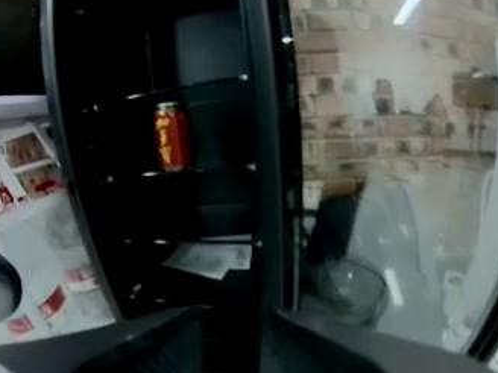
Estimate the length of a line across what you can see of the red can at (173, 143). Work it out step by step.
True size ~ 11.5 cm
Opposite edges: (169, 102), (176, 168)
Apparent size = sqrt((176 - 169)**2 + (168 - 102)**2) = 66 px
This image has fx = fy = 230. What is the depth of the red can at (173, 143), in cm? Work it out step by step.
Distance from the camera = focal length * true size / apparent size = 230 * 11.5 / 66 = 40.1 cm
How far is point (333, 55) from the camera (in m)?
0.533
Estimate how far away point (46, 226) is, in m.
0.581
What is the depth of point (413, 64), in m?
0.485
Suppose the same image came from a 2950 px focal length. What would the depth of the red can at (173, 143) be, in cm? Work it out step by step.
Distance from the camera = focal length * true size / apparent size = 2950 * 11.5 / 66 = 514.0 cm
